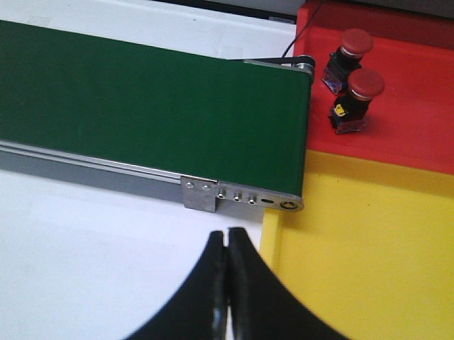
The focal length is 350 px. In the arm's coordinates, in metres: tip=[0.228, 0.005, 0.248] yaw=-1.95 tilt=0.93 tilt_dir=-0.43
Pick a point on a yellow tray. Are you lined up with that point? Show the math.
Yellow tray: at (369, 248)
Where the gripper would land if it went straight down: (218, 339)
Offset right in the image ≈ 0.156 m
Offset up in the image ≈ 0.082 m
Image right, in the arm's axes = (cos(yaw), sin(yaw)) = (cos(-1.95), sin(-1.95)) = (-0.370, -0.929)
Image up, in the arm's axes = (-sin(yaw), cos(yaw)) = (0.929, -0.370)
Move = offset right × image right + offset up × image up = 0.156 × (-0.370, -0.929) + 0.082 × (0.929, -0.370) = (0.018, -0.175) m
New position = tip + move = (0.228, 0.005) + (0.018, -0.175) = (0.246, -0.170) m
Length of the move = √(0.018² + (-0.175)²) = 0.176 m
Lined up (within 0.02 m)? 0.176 ≥ 0.02, so no
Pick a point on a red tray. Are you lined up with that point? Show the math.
Red tray: at (412, 120)
Where the gripper would land if it went straight down: (218, 339)
Offset right in the image ≈ 0.247 m
Offset up in the image ≈ 0.246 m
Image right, in the arm's axes = (cos(yaw), sin(yaw)) = (cos(-1.95), sin(-1.95)) = (-0.370, -0.929)
Image up, in the arm's axes = (-sin(yaw), cos(yaw)) = (0.929, -0.370)
Move = offset right × image right + offset up × image up = 0.247 × (-0.370, -0.929) + 0.246 × (0.929, -0.370) = (0.137, -0.320) m
New position = tip + move = (0.228, 0.005) + (0.137, -0.320) = (0.365, -0.315) m
Length of the move = √(0.137² + (-0.320)²) = 0.348 m
Lined up (within 0.02 m)? 0.348 ≥ 0.02, so no
